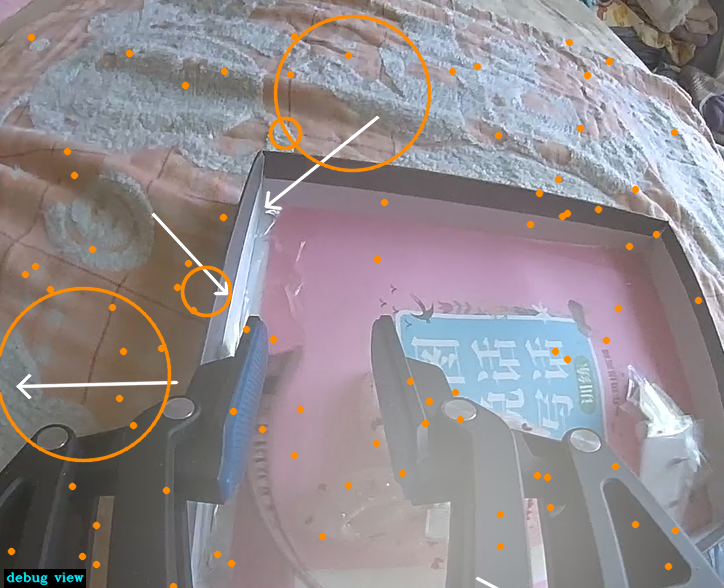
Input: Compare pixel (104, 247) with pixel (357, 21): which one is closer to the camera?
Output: Comparing pixel (104, 247) and pixel (357, 21), the smaller distance from the camera belongs to pixel (104, 247).
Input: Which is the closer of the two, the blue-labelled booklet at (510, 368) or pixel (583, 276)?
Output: Weighing the blue-labelled booklet at (510, 368) against pixel (583, 276) for camera distance, the nearer is the blue-labelled booklet at (510, 368).
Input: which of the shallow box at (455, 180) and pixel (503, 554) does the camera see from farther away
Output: Between the shallow box at (455, 180) and pixel (503, 554), the greater distance from the camera belongs to the shallow box at (455, 180).
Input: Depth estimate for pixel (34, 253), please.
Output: The distance from the camera to pixel (34, 253) comes out to 17.7 centimetres.
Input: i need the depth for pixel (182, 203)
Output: From where the picture was taken, pixel (182, 203) is about 21.0 centimetres away.
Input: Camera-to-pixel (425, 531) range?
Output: Along the camera's viewing axis, pixel (425, 531) is 13.6 centimetres out.
